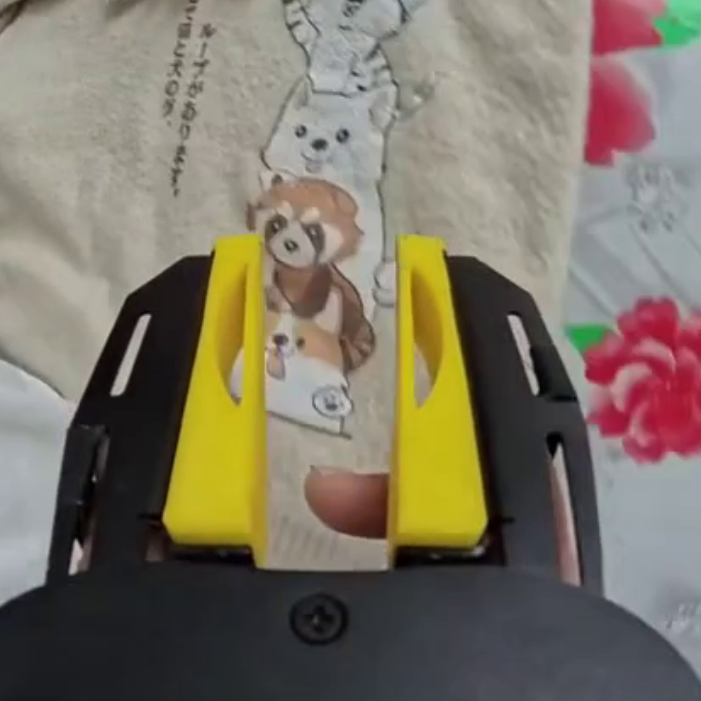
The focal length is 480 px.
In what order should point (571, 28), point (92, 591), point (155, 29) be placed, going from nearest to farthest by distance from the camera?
point (92, 591) → point (571, 28) → point (155, 29)

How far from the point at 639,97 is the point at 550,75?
51 mm

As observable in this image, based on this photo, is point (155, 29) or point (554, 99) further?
point (155, 29)

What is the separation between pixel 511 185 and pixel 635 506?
17.2 centimetres

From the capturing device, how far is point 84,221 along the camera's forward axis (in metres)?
0.292

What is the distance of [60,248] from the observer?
302 mm

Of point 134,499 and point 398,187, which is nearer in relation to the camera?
point 134,499

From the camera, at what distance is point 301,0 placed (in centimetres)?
22.8

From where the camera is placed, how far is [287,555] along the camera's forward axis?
10.33 inches

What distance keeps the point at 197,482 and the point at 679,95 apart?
0.264 metres

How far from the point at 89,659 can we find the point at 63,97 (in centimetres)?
38.9

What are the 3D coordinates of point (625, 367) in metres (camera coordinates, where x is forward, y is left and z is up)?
(0.215, -0.133, -0.013)

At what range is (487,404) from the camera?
0.262 feet

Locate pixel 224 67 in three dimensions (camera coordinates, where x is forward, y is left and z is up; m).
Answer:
(0.249, 0.075, 0.171)

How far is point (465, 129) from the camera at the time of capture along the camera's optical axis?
0.211m

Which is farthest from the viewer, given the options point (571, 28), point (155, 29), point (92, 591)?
point (155, 29)

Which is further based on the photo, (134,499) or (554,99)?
(554,99)

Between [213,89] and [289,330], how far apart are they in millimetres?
156

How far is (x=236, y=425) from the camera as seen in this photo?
0.076 m

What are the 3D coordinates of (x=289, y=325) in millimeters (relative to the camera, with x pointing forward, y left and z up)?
(251, 32, 13)

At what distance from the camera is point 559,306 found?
8.24 inches

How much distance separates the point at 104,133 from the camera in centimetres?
28.3

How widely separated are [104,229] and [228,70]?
0.137 metres
